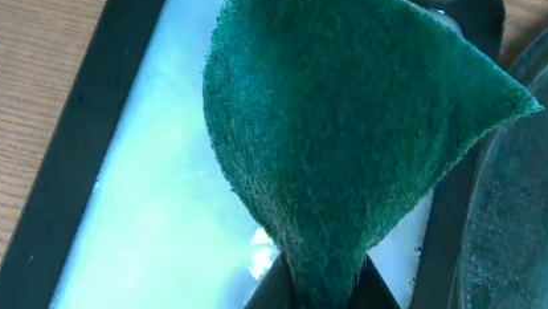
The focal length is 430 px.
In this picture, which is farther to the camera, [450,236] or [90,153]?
[90,153]

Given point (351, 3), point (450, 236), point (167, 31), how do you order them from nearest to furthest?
point (351, 3), point (450, 236), point (167, 31)

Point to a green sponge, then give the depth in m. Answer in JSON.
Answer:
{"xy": [332, 110], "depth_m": 0.075}

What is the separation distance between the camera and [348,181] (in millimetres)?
74

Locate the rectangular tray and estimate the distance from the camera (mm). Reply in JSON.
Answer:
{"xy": [95, 151], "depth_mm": 229}

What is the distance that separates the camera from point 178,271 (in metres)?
0.227

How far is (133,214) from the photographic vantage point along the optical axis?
0.233 metres

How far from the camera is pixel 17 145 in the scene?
247 mm

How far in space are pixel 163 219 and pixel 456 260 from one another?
144mm

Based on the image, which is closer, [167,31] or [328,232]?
[328,232]

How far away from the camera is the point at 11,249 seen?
197 millimetres

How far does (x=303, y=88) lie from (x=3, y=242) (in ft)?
0.741

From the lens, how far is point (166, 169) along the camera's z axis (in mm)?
235

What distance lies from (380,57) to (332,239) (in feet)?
0.108

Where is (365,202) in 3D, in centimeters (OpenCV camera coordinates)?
(1.6, 0.8, 7.4)

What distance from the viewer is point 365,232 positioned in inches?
2.97

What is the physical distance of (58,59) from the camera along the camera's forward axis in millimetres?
253

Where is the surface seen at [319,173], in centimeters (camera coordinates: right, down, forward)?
(0.8, 0.3, 7.5)

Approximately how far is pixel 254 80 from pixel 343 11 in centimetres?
2.0
